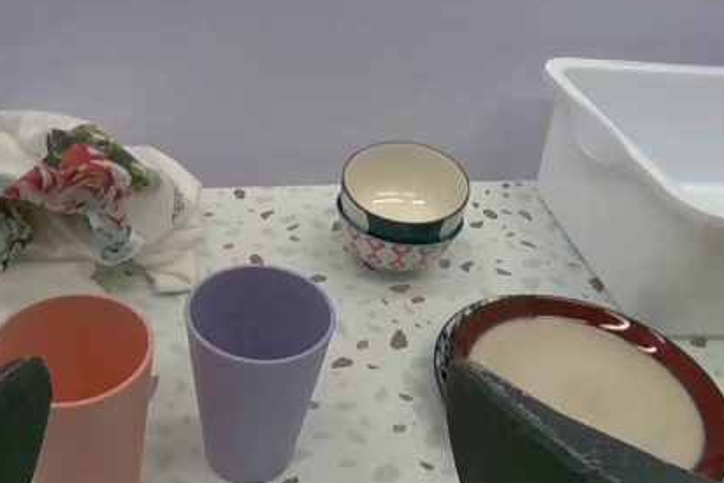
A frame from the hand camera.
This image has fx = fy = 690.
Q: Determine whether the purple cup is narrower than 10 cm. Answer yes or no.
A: Yes.
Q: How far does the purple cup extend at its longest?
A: Estimated 14.1 cm.
